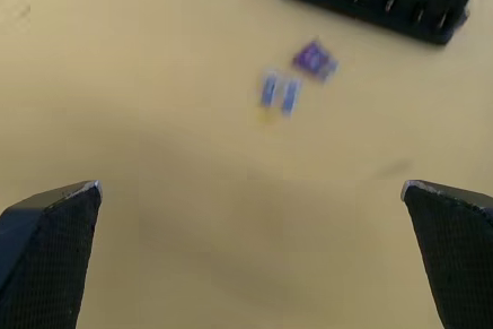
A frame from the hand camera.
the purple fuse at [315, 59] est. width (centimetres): 1.8
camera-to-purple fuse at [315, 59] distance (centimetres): 21.8
